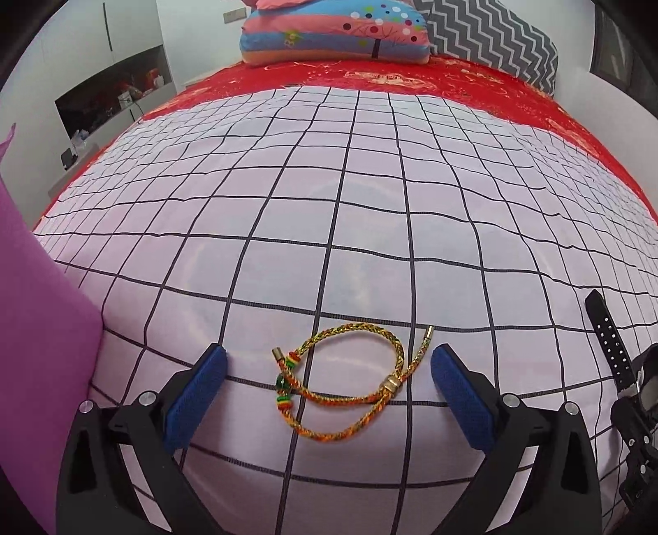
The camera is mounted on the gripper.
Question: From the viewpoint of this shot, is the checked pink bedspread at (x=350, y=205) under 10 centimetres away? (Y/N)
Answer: N

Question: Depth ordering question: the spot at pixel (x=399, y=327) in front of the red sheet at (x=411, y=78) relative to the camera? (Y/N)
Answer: Y

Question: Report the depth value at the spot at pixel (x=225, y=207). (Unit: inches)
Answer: 6.4 inches

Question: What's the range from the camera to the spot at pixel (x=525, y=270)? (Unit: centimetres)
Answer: 12.8 centimetres

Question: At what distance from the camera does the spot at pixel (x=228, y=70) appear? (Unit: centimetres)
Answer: 71.5 centimetres

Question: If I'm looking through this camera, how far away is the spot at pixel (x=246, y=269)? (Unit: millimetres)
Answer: 133 millimetres

